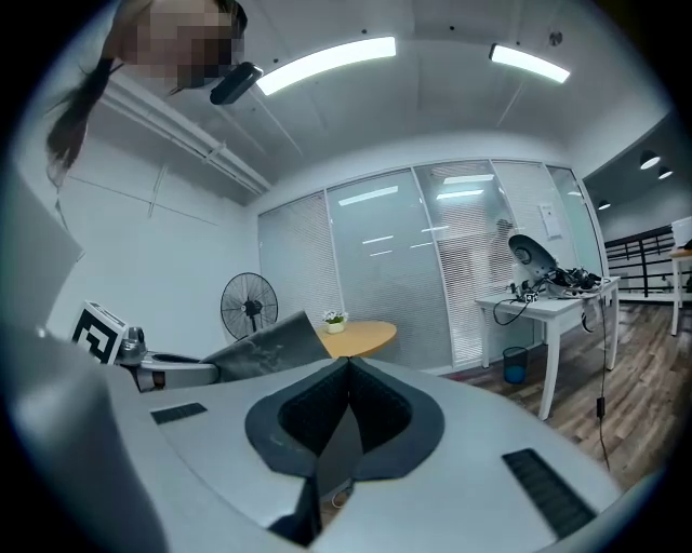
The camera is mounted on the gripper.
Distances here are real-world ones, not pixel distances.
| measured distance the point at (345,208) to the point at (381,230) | 0.51 meters |
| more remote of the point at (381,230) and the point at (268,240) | the point at (268,240) |
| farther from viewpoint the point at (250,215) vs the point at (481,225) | the point at (250,215) |
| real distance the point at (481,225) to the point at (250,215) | 3.08 meters |
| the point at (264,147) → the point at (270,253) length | 1.71 meters |
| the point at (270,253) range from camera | 2.06 meters |
